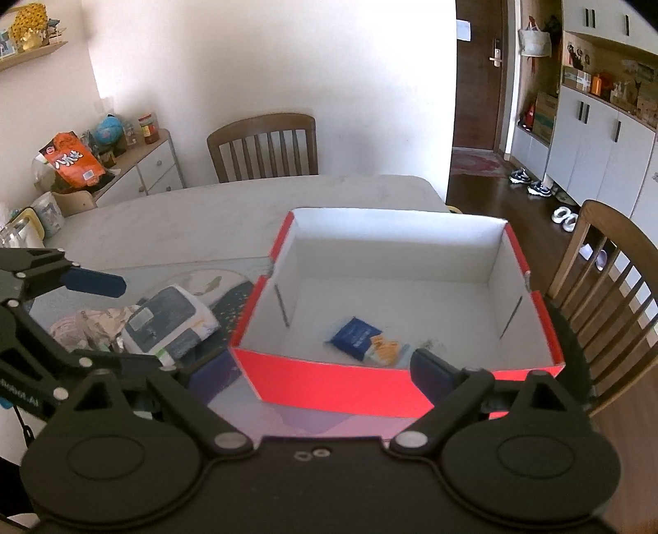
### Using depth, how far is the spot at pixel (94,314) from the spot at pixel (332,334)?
33.9 centimetres.

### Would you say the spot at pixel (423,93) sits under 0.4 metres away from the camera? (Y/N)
N.

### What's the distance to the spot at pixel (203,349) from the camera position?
36.3 centimetres.

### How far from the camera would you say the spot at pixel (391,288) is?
40.7 centimetres.

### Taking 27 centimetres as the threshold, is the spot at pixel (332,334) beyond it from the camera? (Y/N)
Y.

